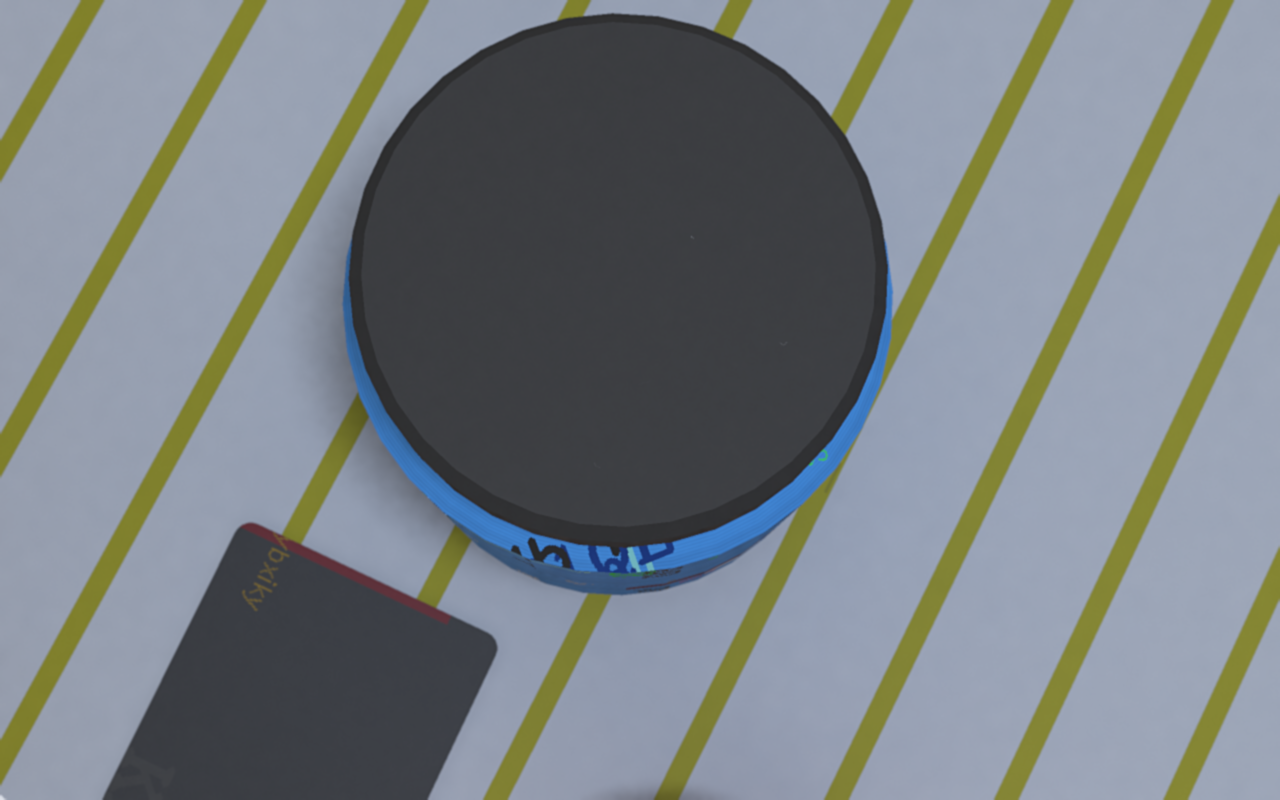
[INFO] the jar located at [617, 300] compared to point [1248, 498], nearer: jar located at [617, 300]
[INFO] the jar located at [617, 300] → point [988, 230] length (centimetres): 13.0
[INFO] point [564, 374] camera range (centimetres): 26.7
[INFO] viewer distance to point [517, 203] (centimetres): 27.0
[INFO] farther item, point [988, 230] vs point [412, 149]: point [988, 230]
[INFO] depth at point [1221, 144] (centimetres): 37.9
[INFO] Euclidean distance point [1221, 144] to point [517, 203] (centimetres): 17.1
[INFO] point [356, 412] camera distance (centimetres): 36.9
